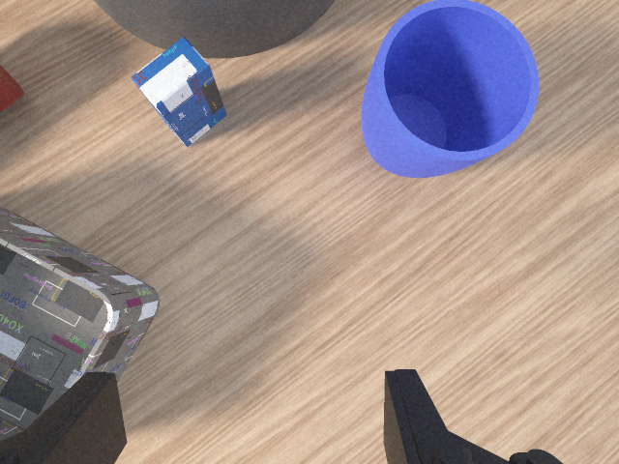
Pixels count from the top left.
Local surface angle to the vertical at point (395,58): 5°
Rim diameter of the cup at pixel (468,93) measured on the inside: 2.6 inches
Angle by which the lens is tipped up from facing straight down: 6°
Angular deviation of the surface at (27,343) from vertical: 90°
